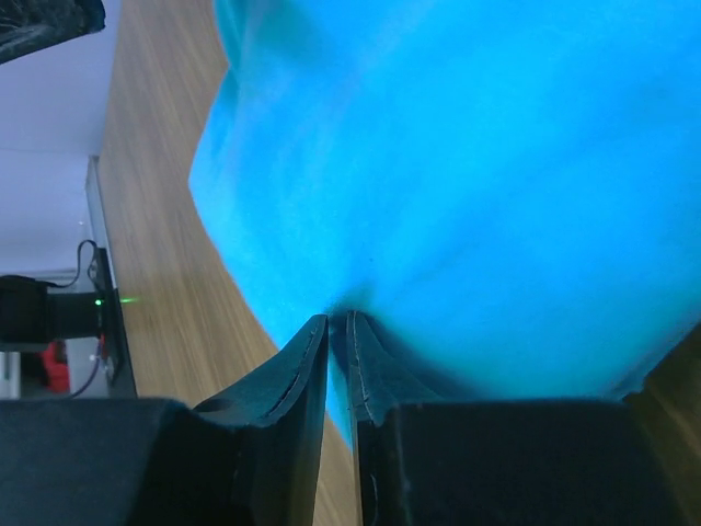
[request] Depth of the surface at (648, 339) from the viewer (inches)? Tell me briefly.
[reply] In this image, the depth of the surface at (648, 339) is roughly 3.2 in.
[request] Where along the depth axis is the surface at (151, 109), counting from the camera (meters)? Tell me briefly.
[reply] Measured from the camera, the surface at (151, 109) is 0.415 m away.
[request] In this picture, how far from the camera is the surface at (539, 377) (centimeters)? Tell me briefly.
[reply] The camera sees the surface at (539, 377) at a depth of 9.6 cm.
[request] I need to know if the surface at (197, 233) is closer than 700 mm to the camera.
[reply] yes
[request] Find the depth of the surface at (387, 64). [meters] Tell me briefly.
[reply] Measured from the camera, the surface at (387, 64) is 0.134 m away.
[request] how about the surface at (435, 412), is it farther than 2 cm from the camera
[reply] yes
